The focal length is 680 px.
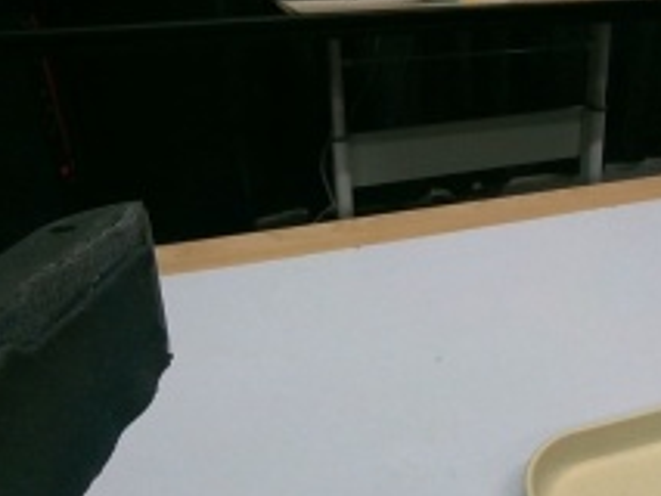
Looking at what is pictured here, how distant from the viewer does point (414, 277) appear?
0.421m

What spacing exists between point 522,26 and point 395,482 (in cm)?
114.2

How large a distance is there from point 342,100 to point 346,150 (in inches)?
5.17

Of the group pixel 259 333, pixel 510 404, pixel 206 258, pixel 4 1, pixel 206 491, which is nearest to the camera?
pixel 206 491

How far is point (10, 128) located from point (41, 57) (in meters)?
0.388

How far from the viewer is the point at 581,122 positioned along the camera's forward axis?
1885 millimetres

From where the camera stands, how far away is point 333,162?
5.935 ft

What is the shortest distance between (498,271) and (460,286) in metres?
0.033

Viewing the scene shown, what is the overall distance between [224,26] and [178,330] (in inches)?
32.81

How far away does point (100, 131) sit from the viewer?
1713 millimetres

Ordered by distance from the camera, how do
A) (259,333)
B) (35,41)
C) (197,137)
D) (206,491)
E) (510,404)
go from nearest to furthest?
(206,491), (510,404), (259,333), (35,41), (197,137)

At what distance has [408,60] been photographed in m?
1.939

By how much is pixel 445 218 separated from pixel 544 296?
148 millimetres

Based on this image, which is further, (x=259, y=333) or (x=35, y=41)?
(x=35, y=41)

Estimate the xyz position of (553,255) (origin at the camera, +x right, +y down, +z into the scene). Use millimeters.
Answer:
(148, 5, 431)

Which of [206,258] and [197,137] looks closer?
[206,258]

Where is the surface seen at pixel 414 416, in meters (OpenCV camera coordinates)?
(0.037, 0.075, 0.296)

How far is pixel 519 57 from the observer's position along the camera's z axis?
78.86 inches

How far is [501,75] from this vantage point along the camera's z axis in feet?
6.607

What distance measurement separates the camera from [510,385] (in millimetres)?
309

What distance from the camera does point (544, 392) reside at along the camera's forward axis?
0.301 meters

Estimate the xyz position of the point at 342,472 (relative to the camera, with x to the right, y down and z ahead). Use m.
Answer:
(0.005, 0.089, 0.269)

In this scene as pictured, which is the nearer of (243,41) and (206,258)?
(206,258)
